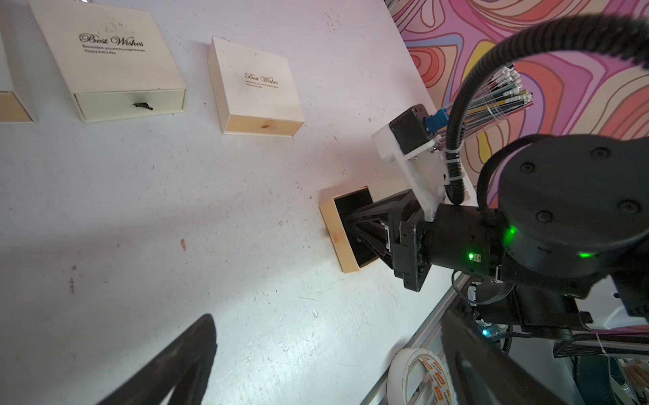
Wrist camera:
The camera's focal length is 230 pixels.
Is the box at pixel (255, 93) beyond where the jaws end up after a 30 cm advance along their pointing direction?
no
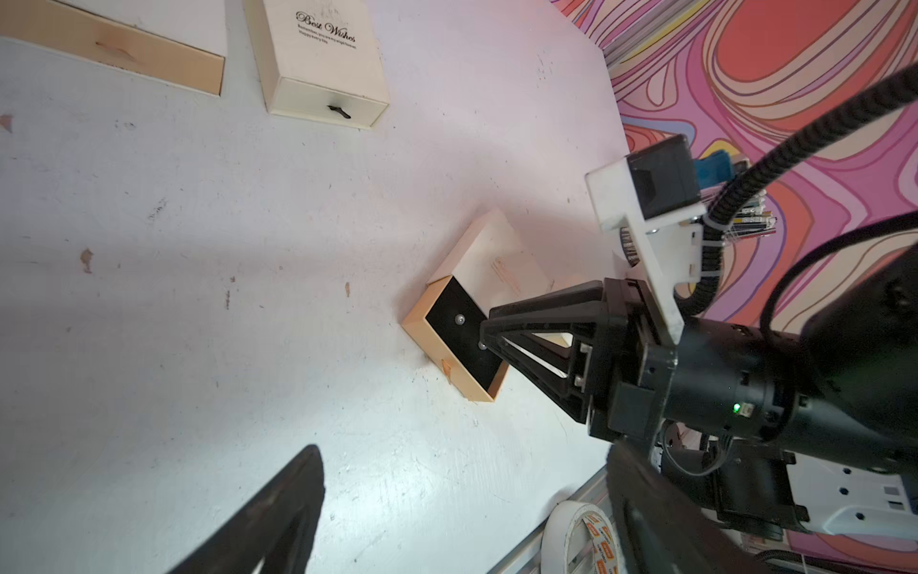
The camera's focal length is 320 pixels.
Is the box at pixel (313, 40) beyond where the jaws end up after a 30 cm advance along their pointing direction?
no
